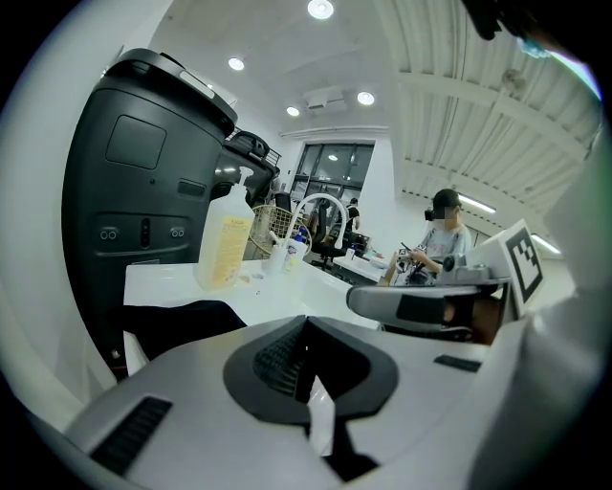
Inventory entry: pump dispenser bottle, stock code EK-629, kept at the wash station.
Check: the spot at (207, 144) nearer than 80 cm to camera? (yes/no)
Answer:
Yes
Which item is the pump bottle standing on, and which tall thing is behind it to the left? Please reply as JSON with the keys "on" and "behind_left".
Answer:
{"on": "white counter", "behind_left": "large dark case"}
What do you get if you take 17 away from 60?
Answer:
Taking 17 away from 60 leaves 43.
Find the distance between the spot at (208, 133) and the camera. Measure in cm.
Answer:
38.6
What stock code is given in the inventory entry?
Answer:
The stock code is EK-629.
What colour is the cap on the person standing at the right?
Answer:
The cap is black.
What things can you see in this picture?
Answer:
I can see a pump bottle, a curved faucet, a wire basket, a large dark case, a window, ceiling lights, a person in a cap and the gripper in front.
How far back from the lens is the point at (186, 322) (cm)?
Answer:
17.9
